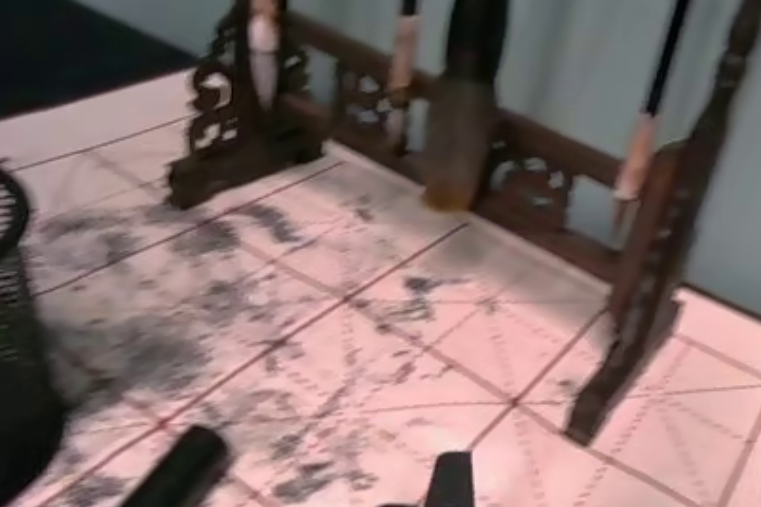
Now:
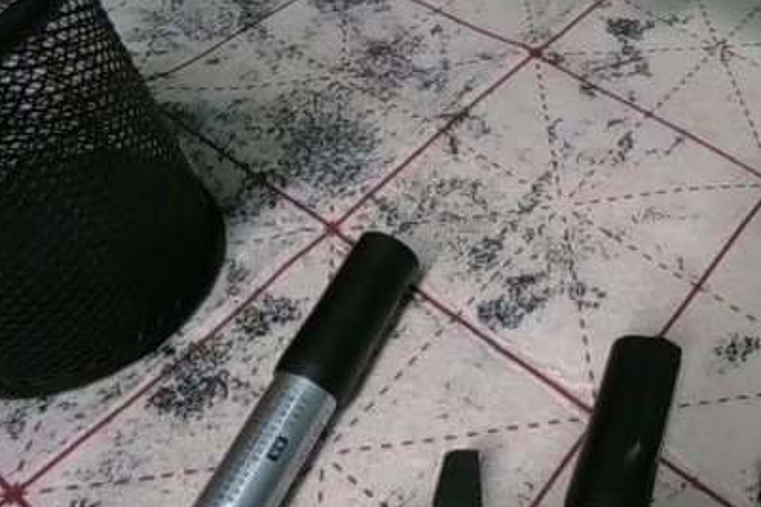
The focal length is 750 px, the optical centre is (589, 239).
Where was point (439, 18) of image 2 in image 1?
[274, 267]
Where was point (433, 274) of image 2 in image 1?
[240, 461]
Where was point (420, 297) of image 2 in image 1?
[226, 479]
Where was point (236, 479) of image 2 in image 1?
out of view
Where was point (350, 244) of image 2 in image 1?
[176, 436]
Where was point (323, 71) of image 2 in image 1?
[171, 302]
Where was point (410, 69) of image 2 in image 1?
[246, 304]
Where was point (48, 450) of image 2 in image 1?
out of view
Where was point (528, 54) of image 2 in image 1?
[341, 299]
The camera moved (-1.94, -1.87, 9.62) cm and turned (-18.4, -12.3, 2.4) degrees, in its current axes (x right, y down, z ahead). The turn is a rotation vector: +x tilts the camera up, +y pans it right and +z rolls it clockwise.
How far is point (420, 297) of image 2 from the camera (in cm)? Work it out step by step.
Match in image 1: (226, 479)
Lens distortion: small
With the camera's turn undone = (226, 479) rotated by (18.4, 12.3, -2.4) degrees = (426, 232)
Shift in y = 232 - 297 = -65 px
Pixels from centre = 232 - 239 = -7 px
Depth = (focal length × move down - pixels from centre × move ahead) / shift = (750 × (-1.87) - (-7) × 9.62) / (-65) = (-1402.5 - (-67.34)) / (-65) = -1335.16 / (-65) = 20.5 cm
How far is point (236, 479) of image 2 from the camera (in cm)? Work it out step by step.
Match in image 1: out of view, so can't triangulate
Estimated depth ≈ 16.4 cm
